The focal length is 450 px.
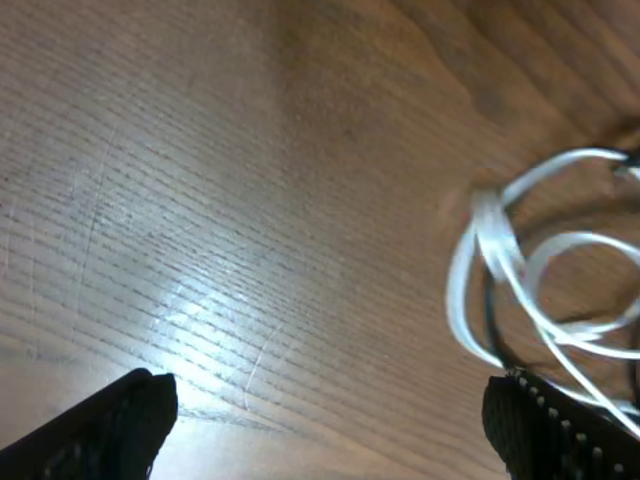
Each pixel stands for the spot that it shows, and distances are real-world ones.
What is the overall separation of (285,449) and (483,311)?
0.414ft

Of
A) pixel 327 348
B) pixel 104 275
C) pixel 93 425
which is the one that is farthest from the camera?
pixel 327 348

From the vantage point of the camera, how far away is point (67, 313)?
0.643 ft

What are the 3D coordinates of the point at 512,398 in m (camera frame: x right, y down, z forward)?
(0.041, 0.034, 0.094)

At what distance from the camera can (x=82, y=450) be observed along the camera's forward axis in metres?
0.070

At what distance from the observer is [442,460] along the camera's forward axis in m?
0.249

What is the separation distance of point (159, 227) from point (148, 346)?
0.059 metres

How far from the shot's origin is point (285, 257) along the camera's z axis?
0.646ft

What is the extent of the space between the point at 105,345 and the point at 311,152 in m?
0.127

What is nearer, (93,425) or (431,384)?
(93,425)

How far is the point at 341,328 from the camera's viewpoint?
21.2cm

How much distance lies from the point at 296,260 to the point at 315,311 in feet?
0.090

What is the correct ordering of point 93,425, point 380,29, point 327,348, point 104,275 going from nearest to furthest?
point 93,425 < point 380,29 < point 104,275 < point 327,348

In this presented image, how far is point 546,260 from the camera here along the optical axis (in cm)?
21.0

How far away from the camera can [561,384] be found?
0.783 ft

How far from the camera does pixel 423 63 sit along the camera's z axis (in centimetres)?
17.4

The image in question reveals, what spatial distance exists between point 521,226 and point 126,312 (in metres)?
0.183

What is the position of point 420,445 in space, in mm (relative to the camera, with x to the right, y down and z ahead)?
(56, 114, 244)

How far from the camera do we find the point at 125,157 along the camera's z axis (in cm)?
17.5

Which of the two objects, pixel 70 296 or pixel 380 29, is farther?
pixel 70 296

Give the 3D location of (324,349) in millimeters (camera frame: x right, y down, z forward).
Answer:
(2, 53, 215)

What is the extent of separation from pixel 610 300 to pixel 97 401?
0.778 feet

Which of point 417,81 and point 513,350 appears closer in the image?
point 417,81
